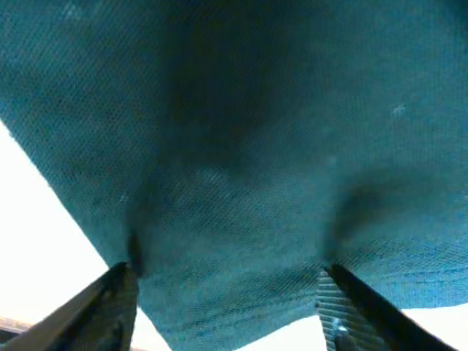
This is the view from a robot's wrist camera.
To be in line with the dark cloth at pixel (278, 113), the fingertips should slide 1.2 cm to the right.
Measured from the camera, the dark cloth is 8.3 cm away.
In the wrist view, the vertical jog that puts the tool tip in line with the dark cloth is 4.5 cm up.
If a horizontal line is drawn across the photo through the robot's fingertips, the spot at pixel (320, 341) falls below it.
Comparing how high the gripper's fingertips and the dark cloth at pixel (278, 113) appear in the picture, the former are lower.
